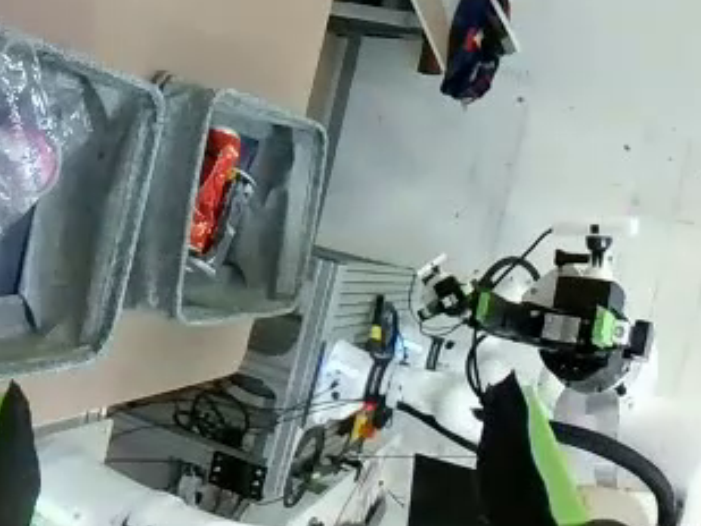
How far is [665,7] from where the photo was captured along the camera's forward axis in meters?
3.468

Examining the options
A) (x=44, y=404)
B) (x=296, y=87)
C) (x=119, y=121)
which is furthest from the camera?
(x=296, y=87)

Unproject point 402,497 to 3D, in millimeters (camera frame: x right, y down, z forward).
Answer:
(221, 911, 3133)

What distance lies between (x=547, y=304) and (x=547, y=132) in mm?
3083

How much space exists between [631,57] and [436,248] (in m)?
1.244

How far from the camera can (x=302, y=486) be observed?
2.190 meters

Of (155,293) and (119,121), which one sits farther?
(155,293)

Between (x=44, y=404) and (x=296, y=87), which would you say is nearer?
(x=44, y=404)

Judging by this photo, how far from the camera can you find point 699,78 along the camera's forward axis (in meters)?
3.408

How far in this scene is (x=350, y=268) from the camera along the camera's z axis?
2.113 meters

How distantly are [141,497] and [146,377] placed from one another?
161 mm

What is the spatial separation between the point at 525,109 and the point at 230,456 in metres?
2.249

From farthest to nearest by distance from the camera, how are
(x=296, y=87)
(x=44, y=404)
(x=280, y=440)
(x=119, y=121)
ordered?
(x=280, y=440) → (x=296, y=87) → (x=44, y=404) → (x=119, y=121)

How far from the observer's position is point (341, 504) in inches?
95.65

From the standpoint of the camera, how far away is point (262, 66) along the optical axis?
93.6 cm

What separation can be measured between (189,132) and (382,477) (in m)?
2.349

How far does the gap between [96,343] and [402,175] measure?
128.65 inches

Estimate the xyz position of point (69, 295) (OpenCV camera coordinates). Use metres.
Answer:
(-0.222, 0.028, 0.629)

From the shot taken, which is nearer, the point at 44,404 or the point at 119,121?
the point at 119,121

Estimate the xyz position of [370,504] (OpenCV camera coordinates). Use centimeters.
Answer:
(8.9, 84.2, 280.9)

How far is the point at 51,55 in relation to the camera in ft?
1.580

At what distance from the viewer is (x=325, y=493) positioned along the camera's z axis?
7.358ft

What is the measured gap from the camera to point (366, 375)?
2181mm
